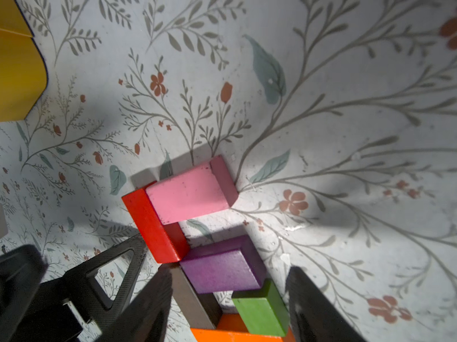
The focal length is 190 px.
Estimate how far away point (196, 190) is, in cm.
11.8
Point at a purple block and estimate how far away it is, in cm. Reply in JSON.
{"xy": [222, 266], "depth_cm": 13.3}
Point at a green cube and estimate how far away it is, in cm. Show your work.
Pixel: (260, 305)
Edge pixels: (243, 321), (283, 302)
Size in pixels = sqrt((283 - 243)^2 + (321 - 302)^2) = 44 px
Actual size: about 3.2 cm
Depth = focal length * actual size / size in pixels = 190 * 3.2 / 44 = 13.8 cm
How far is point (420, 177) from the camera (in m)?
0.085
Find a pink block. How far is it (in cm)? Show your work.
Pixel: (197, 193)
Edge pixels: (183, 172), (202, 215)
Size in pixels = sqrt((202 - 183)^2 + (215 - 172)^2) = 47 px
Actual size: about 2.8 cm
Depth = focal length * actual size / size in pixels = 190 * 2.8 / 47 = 11.3 cm
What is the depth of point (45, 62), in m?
0.160
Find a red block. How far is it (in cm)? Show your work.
Pixel: (165, 238)
Edge pixels: (138, 189), (177, 261)
Size in pixels = sqrt((177 - 138)^2 + (261 - 189)^2) = 82 px
Actual size: about 6.0 cm
Depth = focal length * actual size / size in pixels = 190 * 6.0 / 82 = 13.9 cm
